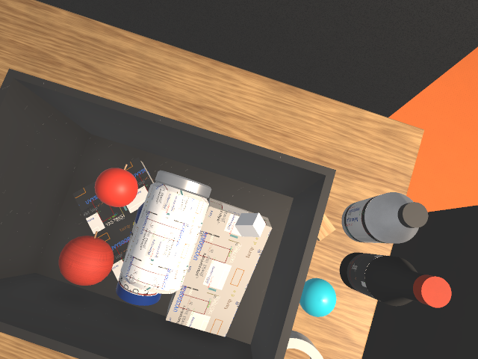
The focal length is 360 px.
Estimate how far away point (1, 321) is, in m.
0.36
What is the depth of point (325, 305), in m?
0.52
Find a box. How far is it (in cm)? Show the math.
Position in the image: (216, 271)
Endpoints: (196, 328), (242, 209)
Apparent size = √((242 - 196)² + (328 - 209)²) = 128 px
Actual size ≈ 18.8 cm
Distance = focal length · actual size / apparent size = 360 · 18.8 / 128 = 52.9 cm
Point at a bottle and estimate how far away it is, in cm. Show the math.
Position in the image: (393, 280)
Endpoints: (386, 303), (404, 259)
Apparent size = √((404 - 386)² + (303 - 259)²) = 48 px
Actual size ≈ 5.8 cm
Distance = focal length · actual size / apparent size = 360 · 5.8 / 48 = 43.5 cm
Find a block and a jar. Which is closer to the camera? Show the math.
Block: pixel (250, 224), depth ≈ 44.8 cm
Jar: pixel (166, 233), depth ≈ 39.8 cm
Depths: 39.8 < 44.8
Closer: jar
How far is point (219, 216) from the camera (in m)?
0.48
